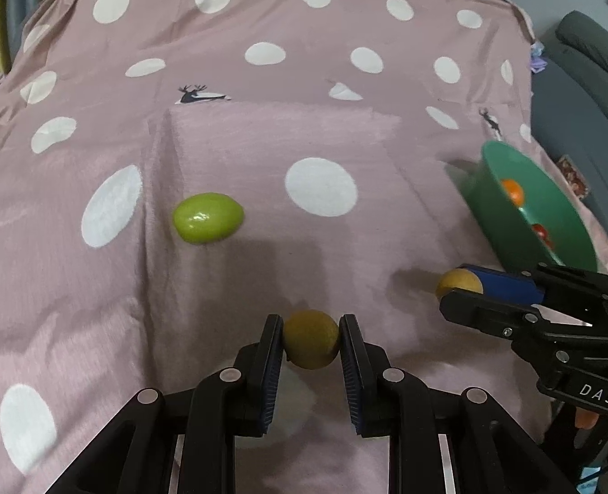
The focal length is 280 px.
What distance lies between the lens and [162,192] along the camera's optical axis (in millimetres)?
187

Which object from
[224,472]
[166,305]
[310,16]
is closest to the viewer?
[224,472]

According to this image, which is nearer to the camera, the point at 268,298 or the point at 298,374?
the point at 298,374

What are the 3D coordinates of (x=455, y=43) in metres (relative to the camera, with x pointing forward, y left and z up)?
(0.447, -0.348, 0.477)

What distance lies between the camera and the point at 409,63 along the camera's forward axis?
463 millimetres

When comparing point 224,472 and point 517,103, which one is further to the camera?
point 517,103

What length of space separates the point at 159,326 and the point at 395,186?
23.7 cm

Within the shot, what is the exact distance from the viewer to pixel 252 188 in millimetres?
233

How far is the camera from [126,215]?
0.538ft

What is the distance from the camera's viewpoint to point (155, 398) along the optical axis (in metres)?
0.063

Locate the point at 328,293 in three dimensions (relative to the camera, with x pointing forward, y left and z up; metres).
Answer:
(0.195, -0.017, -0.033)

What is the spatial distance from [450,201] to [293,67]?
1.067 feet

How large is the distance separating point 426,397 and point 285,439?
83mm

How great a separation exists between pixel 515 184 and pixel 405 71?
34.0cm

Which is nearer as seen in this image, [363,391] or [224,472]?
[224,472]

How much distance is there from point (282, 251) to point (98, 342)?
143mm

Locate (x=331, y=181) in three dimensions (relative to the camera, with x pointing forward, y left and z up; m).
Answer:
(0.257, -0.026, 0.061)

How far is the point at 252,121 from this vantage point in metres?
0.255

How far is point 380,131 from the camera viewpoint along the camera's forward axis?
297 mm

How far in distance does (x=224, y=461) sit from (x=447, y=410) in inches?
2.40

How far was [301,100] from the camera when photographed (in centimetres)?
32.4

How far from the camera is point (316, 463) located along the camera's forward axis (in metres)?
0.109

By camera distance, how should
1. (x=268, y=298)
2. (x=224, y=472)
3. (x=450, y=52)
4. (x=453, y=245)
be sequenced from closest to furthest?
(x=224, y=472) → (x=268, y=298) → (x=453, y=245) → (x=450, y=52)
